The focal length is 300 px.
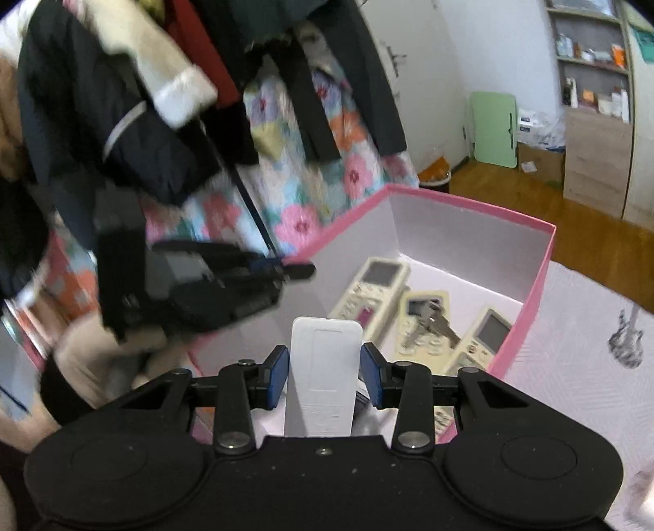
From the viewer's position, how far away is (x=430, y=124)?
1701 millimetres

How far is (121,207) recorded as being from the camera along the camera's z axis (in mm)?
141

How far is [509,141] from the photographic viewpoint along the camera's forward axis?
5.719 feet

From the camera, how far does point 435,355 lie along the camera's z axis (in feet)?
0.860

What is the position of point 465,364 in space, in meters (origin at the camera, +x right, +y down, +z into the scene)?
(0.118, 0.068, 0.230)

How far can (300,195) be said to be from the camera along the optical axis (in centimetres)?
88.3

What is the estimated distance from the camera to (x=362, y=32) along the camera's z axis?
644 mm

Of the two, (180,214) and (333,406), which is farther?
(180,214)

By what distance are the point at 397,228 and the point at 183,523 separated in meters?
0.373

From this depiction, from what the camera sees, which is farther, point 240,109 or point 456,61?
point 456,61

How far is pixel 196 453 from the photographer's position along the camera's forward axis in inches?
1.94

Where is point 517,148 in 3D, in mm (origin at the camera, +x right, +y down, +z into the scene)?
(1368, -964, 1684)

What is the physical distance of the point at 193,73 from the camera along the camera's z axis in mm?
393

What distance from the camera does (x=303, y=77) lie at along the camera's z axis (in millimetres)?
833

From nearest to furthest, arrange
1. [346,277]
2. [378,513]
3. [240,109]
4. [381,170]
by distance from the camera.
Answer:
1. [378,513]
2. [346,277]
3. [240,109]
4. [381,170]

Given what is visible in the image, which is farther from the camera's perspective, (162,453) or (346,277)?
(346,277)

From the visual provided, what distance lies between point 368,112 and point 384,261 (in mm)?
696

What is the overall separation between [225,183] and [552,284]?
81.7cm

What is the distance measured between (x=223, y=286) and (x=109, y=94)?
491mm

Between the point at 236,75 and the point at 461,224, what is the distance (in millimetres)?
733

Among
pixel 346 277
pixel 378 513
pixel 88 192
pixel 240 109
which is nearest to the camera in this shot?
pixel 378 513

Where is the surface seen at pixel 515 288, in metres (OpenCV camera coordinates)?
(0.205, 0.005, 0.283)
